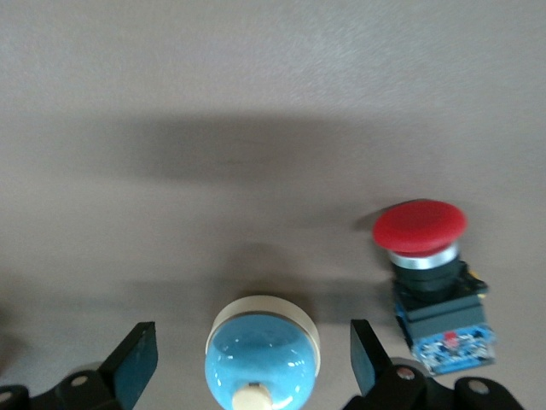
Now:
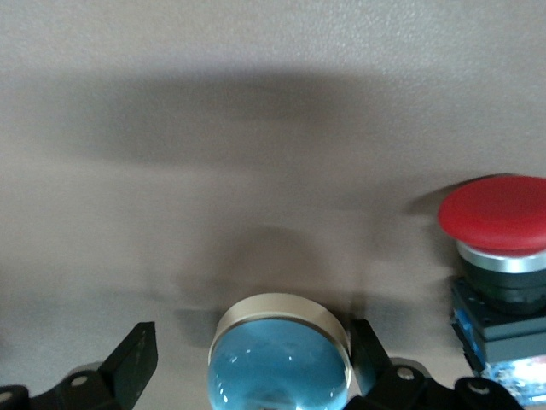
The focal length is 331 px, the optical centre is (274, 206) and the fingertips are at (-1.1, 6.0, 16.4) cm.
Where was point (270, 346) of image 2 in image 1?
[255, 335]
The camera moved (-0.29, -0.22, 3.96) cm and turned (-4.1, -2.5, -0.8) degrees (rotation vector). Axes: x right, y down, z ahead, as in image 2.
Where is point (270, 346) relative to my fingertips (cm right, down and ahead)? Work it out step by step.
Match in image 1: (255, 335)
Lens distortion: small
Corrected for the turn = (255, 335) rotated by (4.1, 2.5, 0.8) degrees = (268, 308)
Disparity in y = 308 - 346 = -38 px
Pixels from centre = 308 - 206 = 102 px
Depth = (focal length * move down - pixels from centre * move ahead) / disparity = (331 * (-0.22) - 102 * 3.96) / (-38) = (-72.82 - 403.92) / (-38) = -476.74 / (-38) = 12.5 cm
Right of the camera = (x - centre x) * depth / focal length = (270 - 274) * 12.5 / 331 = -0.2 cm
Down from the camera = (y - centre y) * depth / focal length = (346 - 206) * 12.5 / 331 = 5.3 cm
Offset = (right, down, depth) - fingertips = (-0.2, 5.3, 12.5) - (-1.1, 6.0, 16.4) = (0.9, -0.7, -3.9) cm
Between the fingers? maybe
